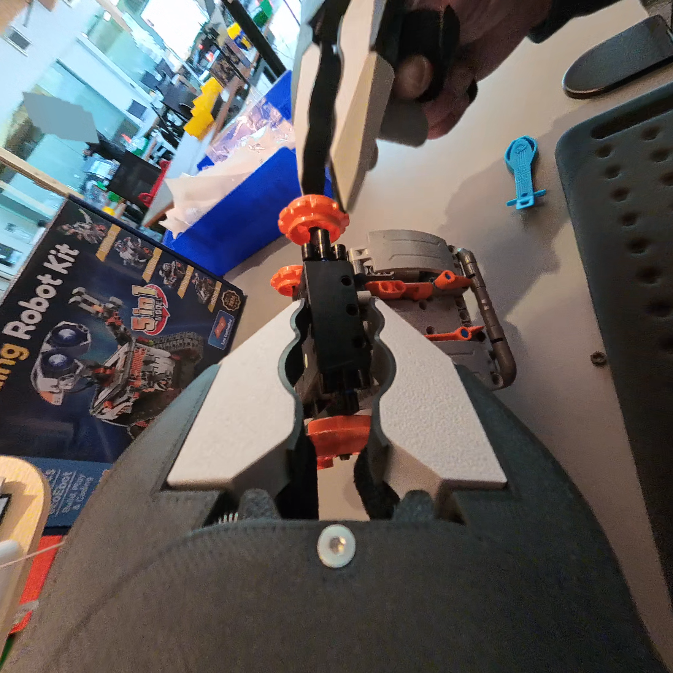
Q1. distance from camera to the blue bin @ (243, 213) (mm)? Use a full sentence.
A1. In camera coordinates, the blue bin @ (243, 213) has a depth of 439 mm.

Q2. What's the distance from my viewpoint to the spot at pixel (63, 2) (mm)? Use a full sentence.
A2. The distance from the camera to the spot at pixel (63, 2) is 4923 mm.

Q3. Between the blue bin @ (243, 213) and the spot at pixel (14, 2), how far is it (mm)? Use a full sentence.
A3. Taking depth into account, the spot at pixel (14, 2) and the blue bin @ (243, 213) are 8127 mm apart.

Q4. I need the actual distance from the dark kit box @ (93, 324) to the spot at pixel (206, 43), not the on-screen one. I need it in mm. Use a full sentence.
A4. The 3D distance between the dark kit box @ (93, 324) and the spot at pixel (206, 43) comes to 3036 mm.

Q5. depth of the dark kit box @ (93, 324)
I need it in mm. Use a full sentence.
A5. By my estimate, the dark kit box @ (93, 324) is 330 mm from the camera.

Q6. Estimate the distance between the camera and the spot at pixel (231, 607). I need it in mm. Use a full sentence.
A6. In this image, the depth of the spot at pixel (231, 607) is roughly 43 mm.

